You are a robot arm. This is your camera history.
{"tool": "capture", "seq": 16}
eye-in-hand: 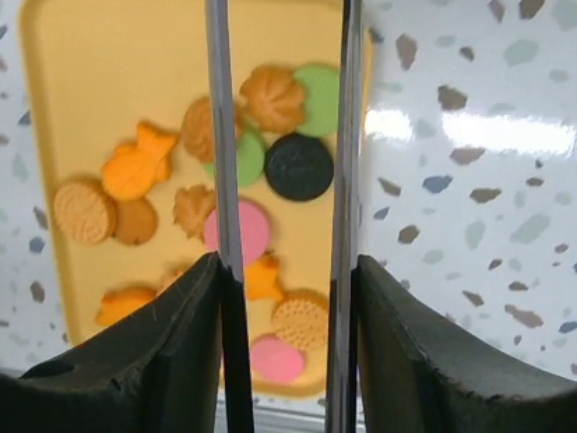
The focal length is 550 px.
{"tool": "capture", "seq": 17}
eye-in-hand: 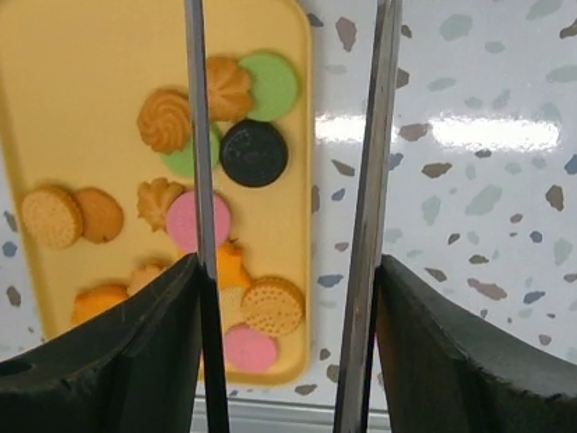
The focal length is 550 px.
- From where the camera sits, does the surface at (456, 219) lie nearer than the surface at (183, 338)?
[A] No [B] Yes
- [A] No
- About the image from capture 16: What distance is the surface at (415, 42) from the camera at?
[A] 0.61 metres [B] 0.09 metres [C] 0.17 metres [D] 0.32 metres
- [D] 0.32 metres
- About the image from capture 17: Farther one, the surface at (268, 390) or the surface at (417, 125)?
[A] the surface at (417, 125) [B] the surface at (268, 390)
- [B] the surface at (268, 390)
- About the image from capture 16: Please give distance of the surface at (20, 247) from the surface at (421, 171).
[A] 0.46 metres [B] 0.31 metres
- [B] 0.31 metres
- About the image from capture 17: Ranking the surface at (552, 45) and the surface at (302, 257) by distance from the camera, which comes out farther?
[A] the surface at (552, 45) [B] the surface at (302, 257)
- [B] the surface at (302, 257)
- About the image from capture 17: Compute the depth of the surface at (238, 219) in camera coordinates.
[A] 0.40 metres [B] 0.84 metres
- [A] 0.40 metres
